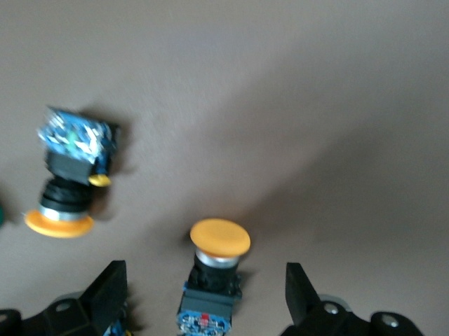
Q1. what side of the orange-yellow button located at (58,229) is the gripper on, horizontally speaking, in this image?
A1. right

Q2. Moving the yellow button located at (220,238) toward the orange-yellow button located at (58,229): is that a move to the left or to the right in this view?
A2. left

